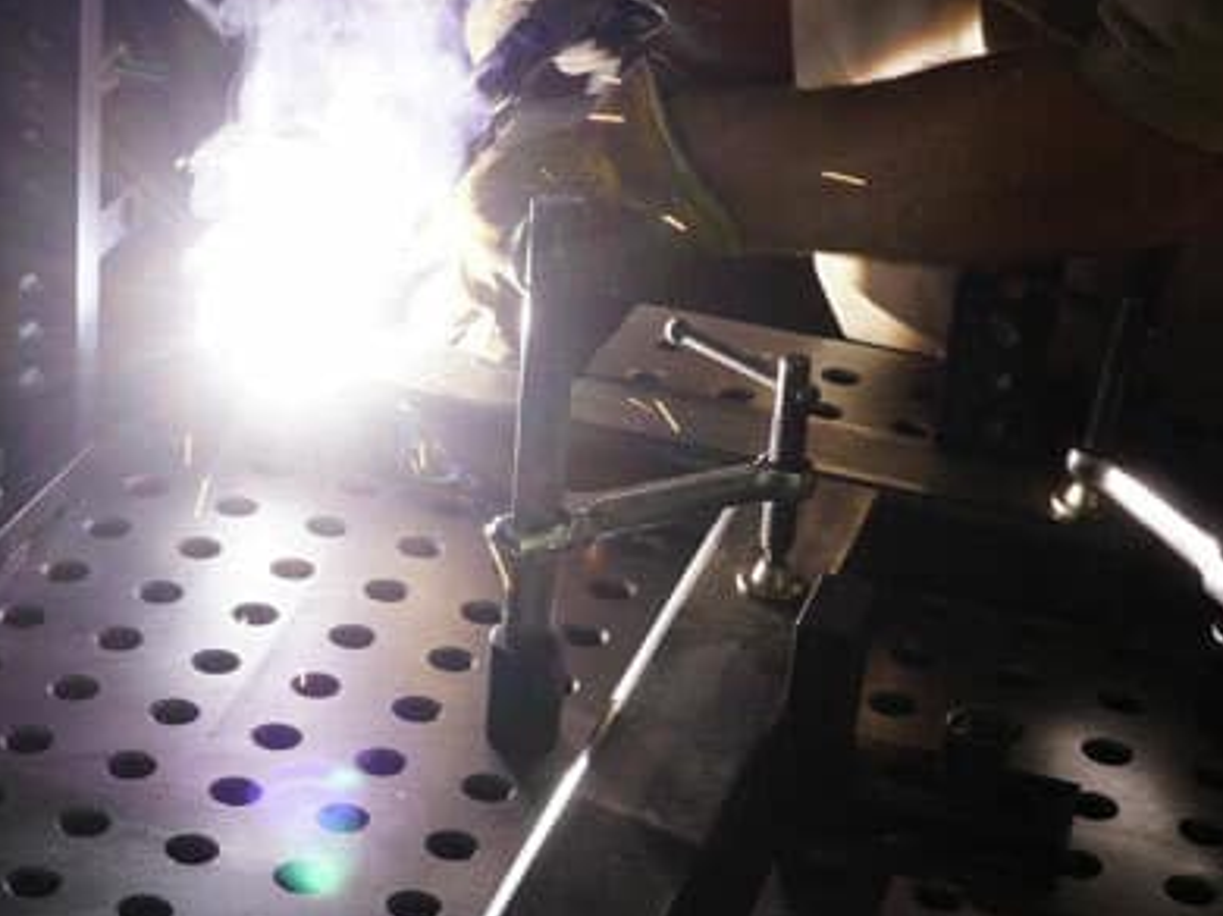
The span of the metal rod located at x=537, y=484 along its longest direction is 0.24 m.
